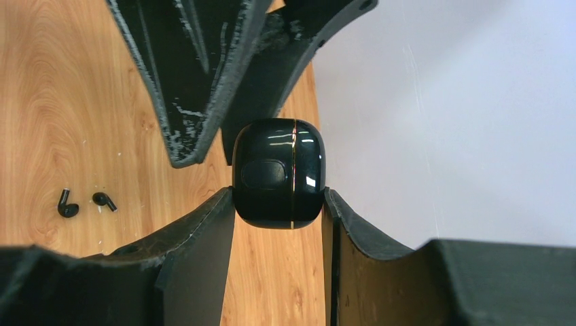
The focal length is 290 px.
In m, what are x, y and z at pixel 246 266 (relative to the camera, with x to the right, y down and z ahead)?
(-0.066, 0.178, 0.492)

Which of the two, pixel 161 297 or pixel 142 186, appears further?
pixel 142 186

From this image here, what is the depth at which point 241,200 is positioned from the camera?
0.133 metres

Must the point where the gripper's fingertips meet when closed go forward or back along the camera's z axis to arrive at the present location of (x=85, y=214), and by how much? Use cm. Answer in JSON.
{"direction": "forward", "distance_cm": 18.1}

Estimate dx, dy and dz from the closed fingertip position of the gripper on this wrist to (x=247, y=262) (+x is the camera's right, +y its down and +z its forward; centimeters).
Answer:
(-5.8, 15.5, 34.8)

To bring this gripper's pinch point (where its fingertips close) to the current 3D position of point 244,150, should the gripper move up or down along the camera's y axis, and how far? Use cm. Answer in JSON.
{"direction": "up", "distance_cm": 2.3}

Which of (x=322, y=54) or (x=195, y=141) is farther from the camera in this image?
(x=322, y=54)

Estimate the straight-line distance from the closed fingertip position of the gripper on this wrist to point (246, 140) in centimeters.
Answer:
3.3

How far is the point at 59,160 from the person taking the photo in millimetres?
318

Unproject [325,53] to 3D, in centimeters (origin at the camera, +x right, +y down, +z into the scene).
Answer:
(9.9, -26.7, 72.4)

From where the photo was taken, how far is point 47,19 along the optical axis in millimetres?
329

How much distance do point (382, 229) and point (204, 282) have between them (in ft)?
1.957

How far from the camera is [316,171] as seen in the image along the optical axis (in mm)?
133

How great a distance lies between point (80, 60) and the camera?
0.347 m

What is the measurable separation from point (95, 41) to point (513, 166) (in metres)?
0.656

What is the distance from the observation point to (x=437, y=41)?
22.08 inches

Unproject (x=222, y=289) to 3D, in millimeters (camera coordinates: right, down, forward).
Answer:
(-25, 51, 116)

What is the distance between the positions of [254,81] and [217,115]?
0.049m

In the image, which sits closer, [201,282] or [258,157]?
[201,282]

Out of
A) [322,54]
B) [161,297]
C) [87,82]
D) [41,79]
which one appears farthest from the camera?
[322,54]

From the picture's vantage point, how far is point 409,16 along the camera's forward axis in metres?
0.593

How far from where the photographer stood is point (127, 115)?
1.247ft

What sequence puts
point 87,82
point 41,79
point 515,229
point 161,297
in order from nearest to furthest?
1. point 161,297
2. point 41,79
3. point 87,82
4. point 515,229

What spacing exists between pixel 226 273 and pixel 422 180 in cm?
54.3

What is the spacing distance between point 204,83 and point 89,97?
1.063 ft

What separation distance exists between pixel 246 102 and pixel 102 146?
285 mm

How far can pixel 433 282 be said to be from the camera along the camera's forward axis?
0.120 feet
